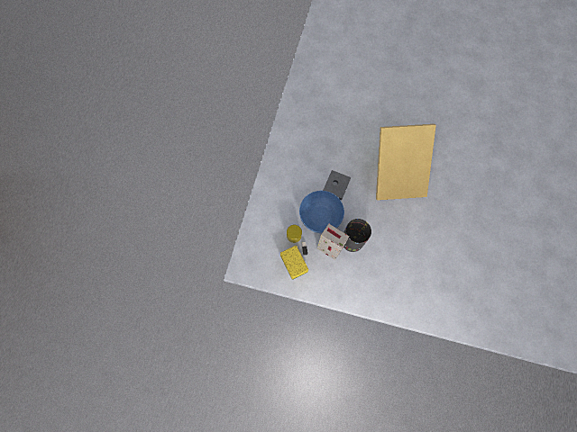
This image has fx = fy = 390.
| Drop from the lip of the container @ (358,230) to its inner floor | 0.113 metres |
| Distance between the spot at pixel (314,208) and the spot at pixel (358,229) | 0.164 metres |
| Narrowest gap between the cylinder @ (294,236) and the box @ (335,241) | 0.062 metres |
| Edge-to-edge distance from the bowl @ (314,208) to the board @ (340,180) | 0.021 metres |
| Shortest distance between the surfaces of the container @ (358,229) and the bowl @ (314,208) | 0.023 metres |
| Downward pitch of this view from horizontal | 71° |
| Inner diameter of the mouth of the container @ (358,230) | 0.075 metres |
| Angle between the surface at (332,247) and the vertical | 0° |
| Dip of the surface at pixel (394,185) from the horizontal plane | 46° |
